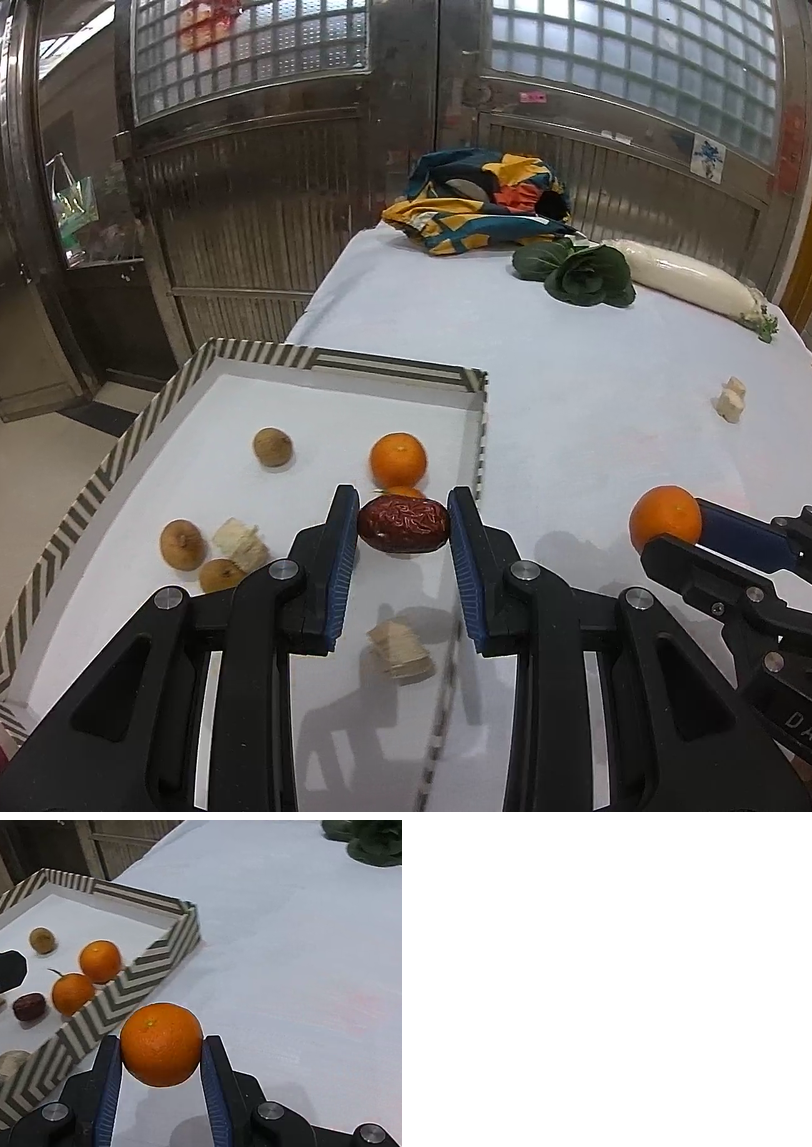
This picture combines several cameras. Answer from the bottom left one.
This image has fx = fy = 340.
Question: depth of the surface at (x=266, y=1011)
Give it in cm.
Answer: 23.0 centimetres

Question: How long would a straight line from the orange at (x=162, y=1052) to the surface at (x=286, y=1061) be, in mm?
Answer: 113 millimetres

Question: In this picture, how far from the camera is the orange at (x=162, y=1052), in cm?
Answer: 11.3 centimetres

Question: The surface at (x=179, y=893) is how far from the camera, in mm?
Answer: 346 millimetres

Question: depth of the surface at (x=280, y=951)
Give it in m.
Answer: 0.269 metres

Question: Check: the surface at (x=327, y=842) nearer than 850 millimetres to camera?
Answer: yes

